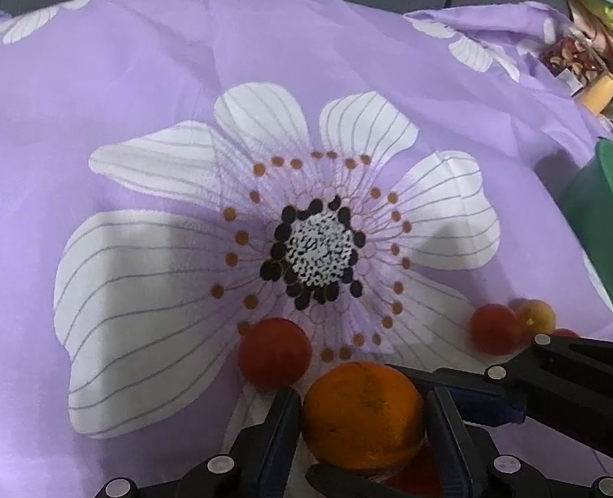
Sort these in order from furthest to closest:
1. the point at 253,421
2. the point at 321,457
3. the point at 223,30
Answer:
the point at 223,30 → the point at 253,421 → the point at 321,457

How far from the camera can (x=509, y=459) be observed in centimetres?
6.4

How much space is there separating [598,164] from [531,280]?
4.30 inches

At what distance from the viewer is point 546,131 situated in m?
0.32

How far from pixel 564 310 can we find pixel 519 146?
0.17 m

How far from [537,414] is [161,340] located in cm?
13.5

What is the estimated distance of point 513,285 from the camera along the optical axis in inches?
7.47

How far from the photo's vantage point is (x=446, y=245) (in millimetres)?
185

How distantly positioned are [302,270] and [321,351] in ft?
0.12

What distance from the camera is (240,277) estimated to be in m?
0.15

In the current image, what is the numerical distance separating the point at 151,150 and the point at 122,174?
0.080ft

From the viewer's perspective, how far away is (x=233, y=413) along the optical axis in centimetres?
11.8

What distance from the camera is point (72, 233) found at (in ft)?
0.39

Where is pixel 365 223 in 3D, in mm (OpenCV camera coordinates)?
(28, -12, 170)

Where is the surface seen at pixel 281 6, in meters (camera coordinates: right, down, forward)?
(-0.036, -0.252, 0.313)

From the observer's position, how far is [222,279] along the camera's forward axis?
0.469ft

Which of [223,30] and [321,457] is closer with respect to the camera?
[321,457]

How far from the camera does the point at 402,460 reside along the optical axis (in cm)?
9.3

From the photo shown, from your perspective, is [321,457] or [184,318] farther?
[184,318]

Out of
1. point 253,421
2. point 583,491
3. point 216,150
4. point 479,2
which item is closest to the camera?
point 583,491

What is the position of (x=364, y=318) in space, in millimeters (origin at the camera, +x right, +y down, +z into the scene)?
(26, 31, 160)

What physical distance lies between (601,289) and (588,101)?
25.33 inches
